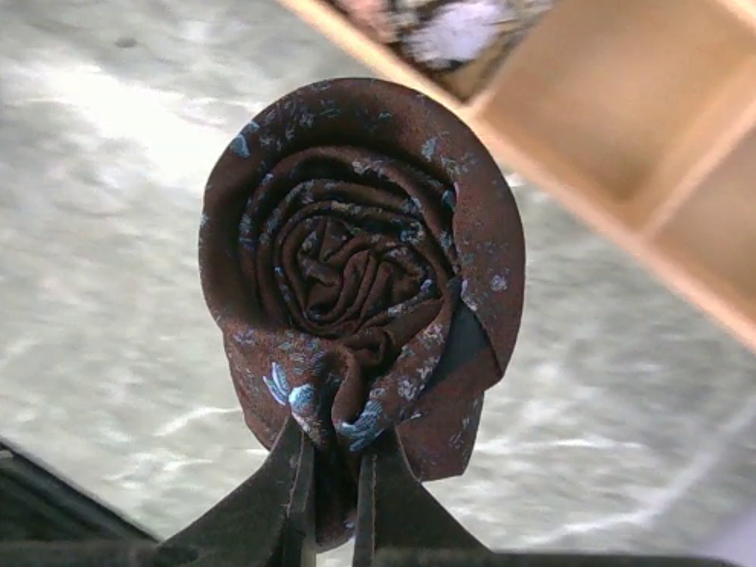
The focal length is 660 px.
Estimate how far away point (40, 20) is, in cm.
30.4
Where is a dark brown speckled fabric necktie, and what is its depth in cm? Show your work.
Position in the image: (361, 252)
Edge pixels: (358, 78), (365, 445)
Span in the image = sqrt((365 - 358)**2 + (445 - 78)**2) = 367 px
True span ~ 7.1 cm
Depth = focal length * true span / span in the image = 660 * 7.1 / 367 = 12.8 cm
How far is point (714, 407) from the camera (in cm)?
31.7
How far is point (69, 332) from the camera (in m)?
0.38
